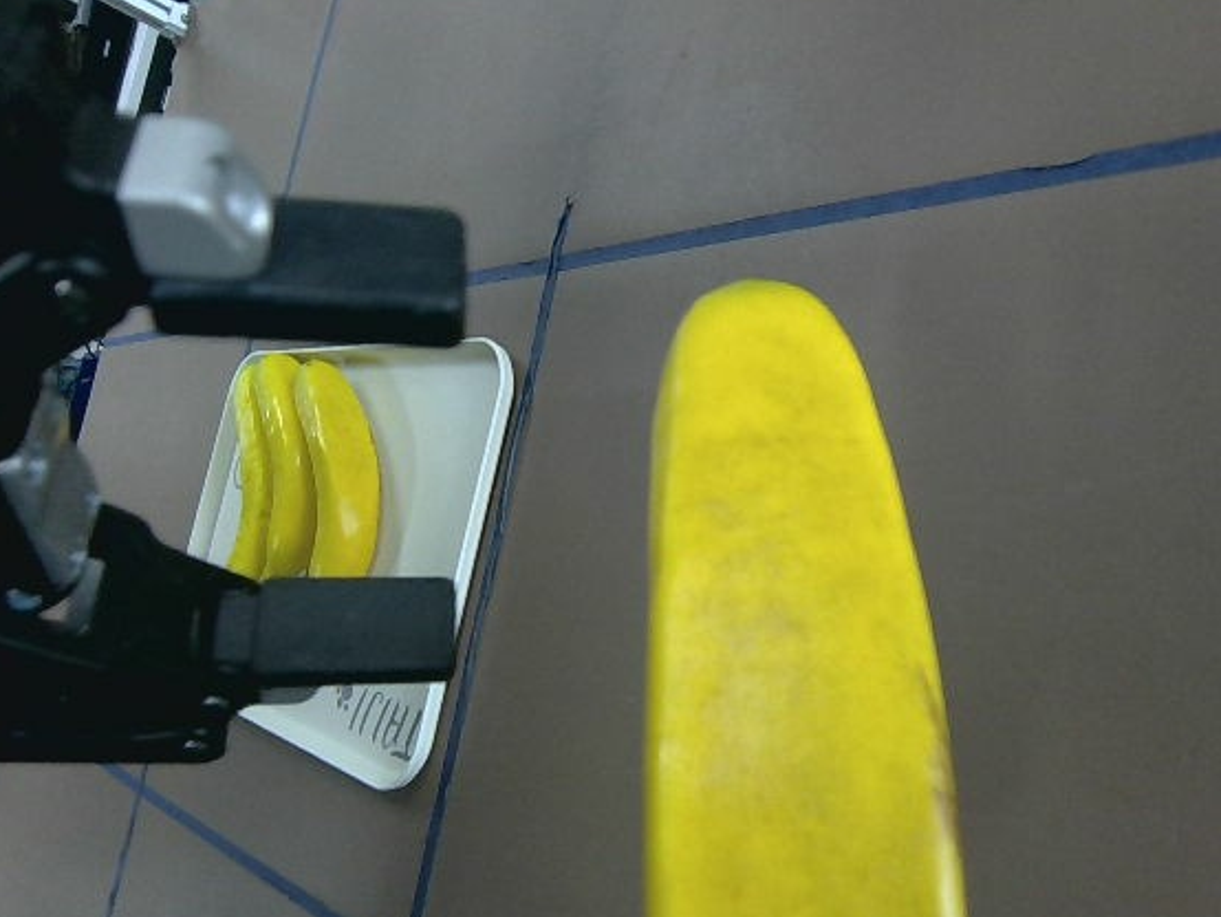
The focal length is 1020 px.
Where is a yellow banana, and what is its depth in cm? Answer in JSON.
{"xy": [329, 408], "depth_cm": 67.5}
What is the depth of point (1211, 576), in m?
0.32
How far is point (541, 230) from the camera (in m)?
0.61
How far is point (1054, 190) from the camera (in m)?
0.38
